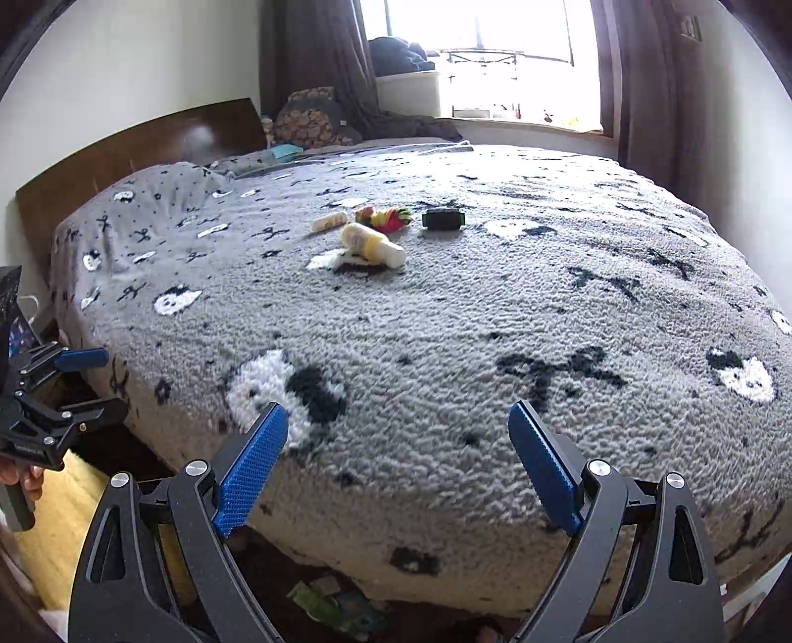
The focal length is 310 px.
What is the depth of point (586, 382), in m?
0.157
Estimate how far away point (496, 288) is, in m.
0.250
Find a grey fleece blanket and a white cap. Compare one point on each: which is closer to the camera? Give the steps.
Grey fleece blanket: pixel (587, 296), depth: about 22.5 cm
White cap: pixel (391, 255), depth: about 29.8 cm
Compare the depths: 22.5 < 29.8
Answer: grey fleece blanket
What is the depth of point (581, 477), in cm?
6.5
